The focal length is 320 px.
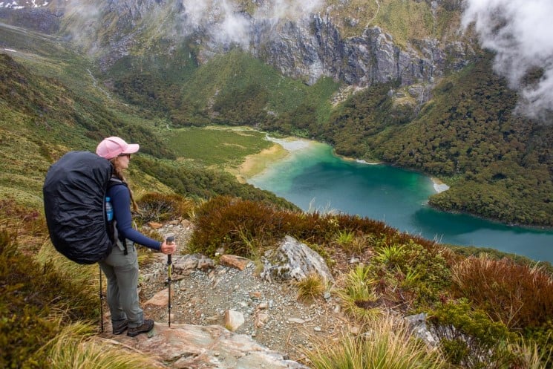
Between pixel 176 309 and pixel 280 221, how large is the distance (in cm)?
278

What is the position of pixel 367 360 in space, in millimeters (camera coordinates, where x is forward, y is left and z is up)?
(3174, -909, -1766)

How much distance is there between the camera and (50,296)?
3371 mm

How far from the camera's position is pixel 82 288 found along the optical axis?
13.6 feet

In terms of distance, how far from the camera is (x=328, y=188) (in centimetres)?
7481

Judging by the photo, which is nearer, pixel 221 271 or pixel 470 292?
pixel 470 292

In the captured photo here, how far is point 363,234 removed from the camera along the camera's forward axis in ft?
22.6

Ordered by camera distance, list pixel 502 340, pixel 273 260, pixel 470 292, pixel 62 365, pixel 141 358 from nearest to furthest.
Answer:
pixel 62 365 → pixel 141 358 → pixel 502 340 → pixel 470 292 → pixel 273 260

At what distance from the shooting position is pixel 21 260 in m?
3.21

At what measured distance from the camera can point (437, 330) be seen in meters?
3.92

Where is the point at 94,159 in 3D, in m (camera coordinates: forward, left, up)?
(3.01, 1.73, 0.23)

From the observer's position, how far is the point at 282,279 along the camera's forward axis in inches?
215

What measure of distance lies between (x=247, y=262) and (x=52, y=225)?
3631 millimetres

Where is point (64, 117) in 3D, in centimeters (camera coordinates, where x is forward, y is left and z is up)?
(6488, 4356, 1371)

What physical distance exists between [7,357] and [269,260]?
4058 mm

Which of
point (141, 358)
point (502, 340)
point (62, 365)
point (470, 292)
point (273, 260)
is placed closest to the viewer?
point (62, 365)

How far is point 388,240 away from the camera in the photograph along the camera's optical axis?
6.58m

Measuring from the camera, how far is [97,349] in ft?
9.04

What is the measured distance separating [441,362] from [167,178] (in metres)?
52.5

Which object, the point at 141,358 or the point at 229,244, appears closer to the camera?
the point at 141,358

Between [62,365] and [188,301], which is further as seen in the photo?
[188,301]

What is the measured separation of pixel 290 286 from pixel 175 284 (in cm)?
212

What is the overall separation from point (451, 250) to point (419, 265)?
6.57 feet
